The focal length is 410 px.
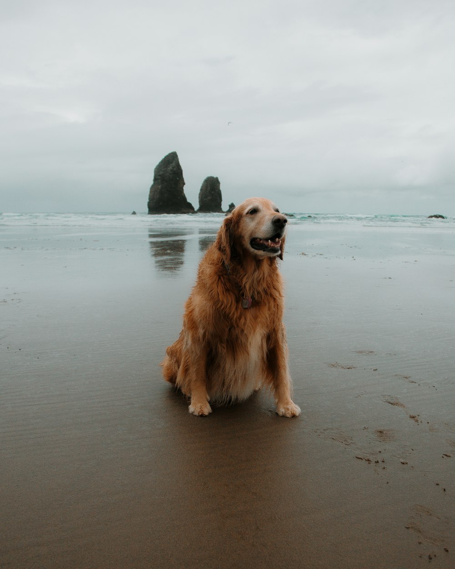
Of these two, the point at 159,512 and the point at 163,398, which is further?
the point at 163,398

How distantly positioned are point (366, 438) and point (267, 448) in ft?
2.04

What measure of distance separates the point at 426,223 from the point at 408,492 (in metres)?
40.3

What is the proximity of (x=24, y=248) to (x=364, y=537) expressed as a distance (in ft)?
44.1

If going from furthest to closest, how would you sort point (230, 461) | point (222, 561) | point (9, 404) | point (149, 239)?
point (149, 239), point (9, 404), point (230, 461), point (222, 561)

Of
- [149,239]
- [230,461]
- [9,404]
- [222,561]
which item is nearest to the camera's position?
[222,561]

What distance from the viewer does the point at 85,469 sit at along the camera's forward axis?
2.24m

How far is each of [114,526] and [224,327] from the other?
152 cm

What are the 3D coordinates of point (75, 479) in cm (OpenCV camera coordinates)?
(-80, 102, 215)

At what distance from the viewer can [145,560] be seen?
1.66m

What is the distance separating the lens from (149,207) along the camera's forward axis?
225 ft

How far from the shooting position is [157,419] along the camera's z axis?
2879 millimetres

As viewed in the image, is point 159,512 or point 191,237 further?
point 191,237

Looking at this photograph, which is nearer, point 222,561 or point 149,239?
point 222,561

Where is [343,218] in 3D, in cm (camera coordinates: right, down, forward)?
(1309, -740, 4625)

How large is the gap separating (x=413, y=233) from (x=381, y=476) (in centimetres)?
2426

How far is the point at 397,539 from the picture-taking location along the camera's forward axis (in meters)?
1.76

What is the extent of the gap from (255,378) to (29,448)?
1631 millimetres

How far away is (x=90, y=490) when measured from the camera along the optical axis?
207 centimetres

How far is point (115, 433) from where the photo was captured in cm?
264

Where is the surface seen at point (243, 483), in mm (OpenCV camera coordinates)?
(83, 1051, 2168)

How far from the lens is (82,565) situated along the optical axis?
163 centimetres

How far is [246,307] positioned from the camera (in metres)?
3.05
